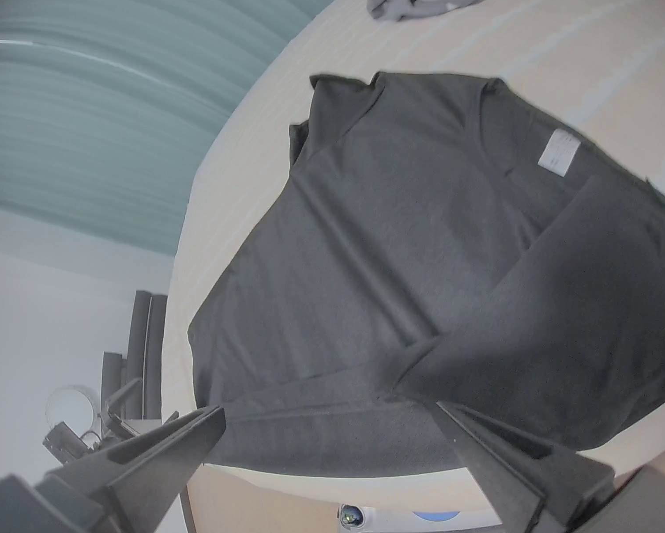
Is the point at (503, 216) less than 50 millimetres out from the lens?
no
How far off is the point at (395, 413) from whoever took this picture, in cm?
12.7
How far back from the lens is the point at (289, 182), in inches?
12.2
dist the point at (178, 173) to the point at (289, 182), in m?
1.739
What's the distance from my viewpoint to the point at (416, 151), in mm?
185
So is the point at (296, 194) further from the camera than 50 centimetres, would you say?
no
